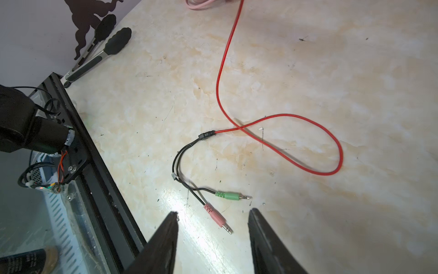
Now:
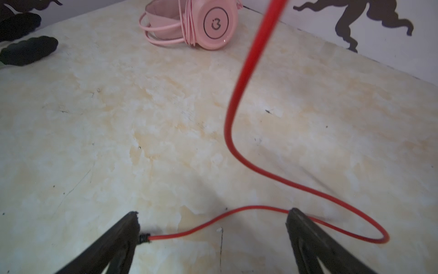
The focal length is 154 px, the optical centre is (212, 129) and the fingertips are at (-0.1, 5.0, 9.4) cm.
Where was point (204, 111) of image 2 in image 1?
[243, 53]
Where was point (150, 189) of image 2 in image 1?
[211, 111]
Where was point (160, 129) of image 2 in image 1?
[211, 73]
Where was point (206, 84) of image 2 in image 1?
[242, 31]
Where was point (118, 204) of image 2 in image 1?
[193, 121]
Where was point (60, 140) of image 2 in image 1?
[151, 92]
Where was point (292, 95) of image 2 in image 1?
[329, 17]
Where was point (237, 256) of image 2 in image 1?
[274, 142]
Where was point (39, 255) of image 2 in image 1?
[159, 148]
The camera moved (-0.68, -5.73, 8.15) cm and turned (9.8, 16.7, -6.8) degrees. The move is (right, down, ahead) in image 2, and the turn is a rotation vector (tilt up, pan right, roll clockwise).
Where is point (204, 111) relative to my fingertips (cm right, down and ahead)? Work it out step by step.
Same point in image 1: (243, 53)
Lens distortion: small, but non-square pixels can throw off triangulation
Depth by eye ≈ 25.4 cm
Right of the camera ≈ -1.3 cm
Down from the camera ≈ -2.8 cm
Offset = (right, down, depth) - fingertips = (-1.3, -2.8, 25.4) - (-0.1, 5.0, 9.4) = (-1.2, -7.8, 16.0) cm
Between the fingers? no
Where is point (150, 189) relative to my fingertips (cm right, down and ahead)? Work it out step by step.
Same point in image 1: (211, 111)
Lens distortion: small, but non-square pixels can throw off triangulation
Depth by eye ≈ 18.9 cm
Right of the camera ≈ -7.6 cm
Down from the camera ≈ 6.8 cm
Offset = (right, down, depth) - fingertips = (-7.6, 6.8, 18.9) - (-0.1, 5.0, 9.4) = (-7.5, 1.8, 9.5) cm
Between the fingers? no
